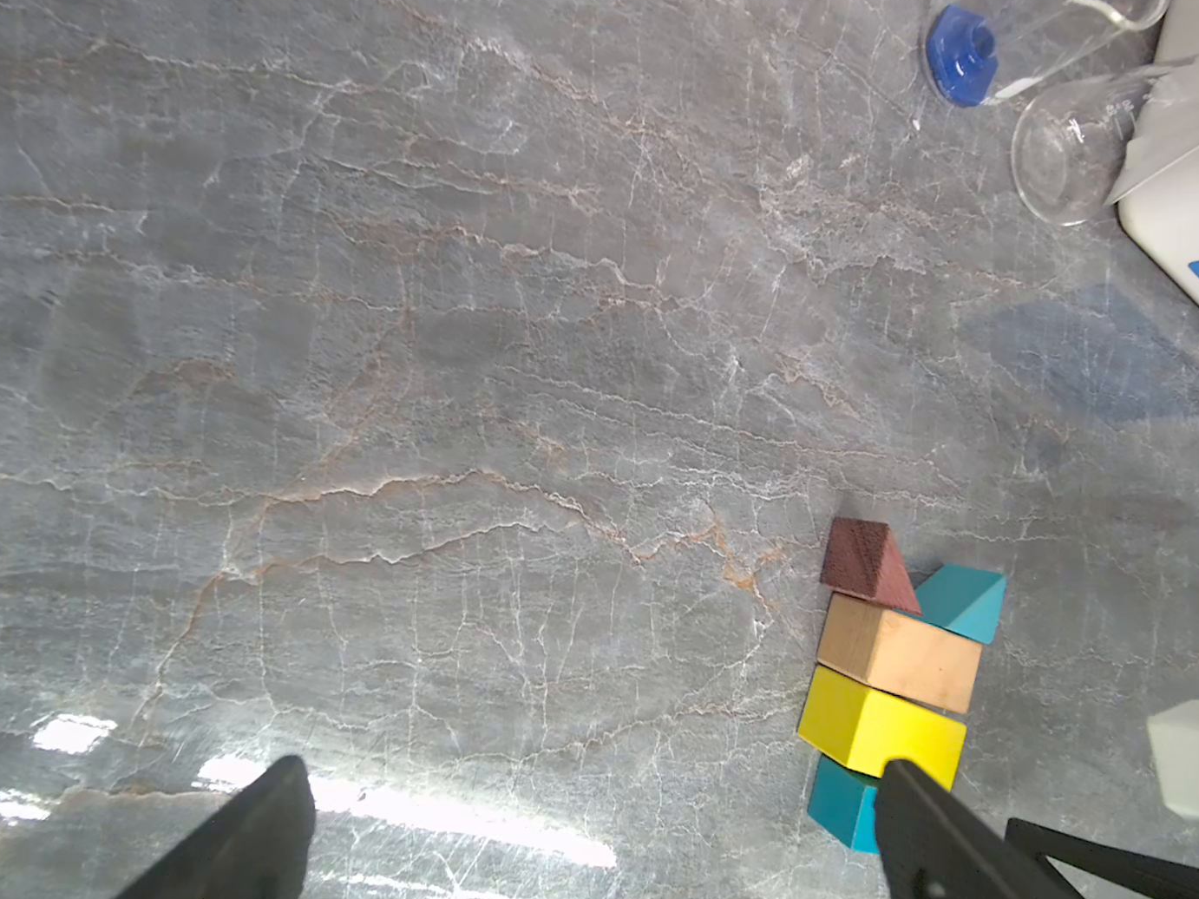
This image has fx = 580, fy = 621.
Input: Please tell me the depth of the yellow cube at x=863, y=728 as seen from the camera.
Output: 22.5 centimeters from the camera.
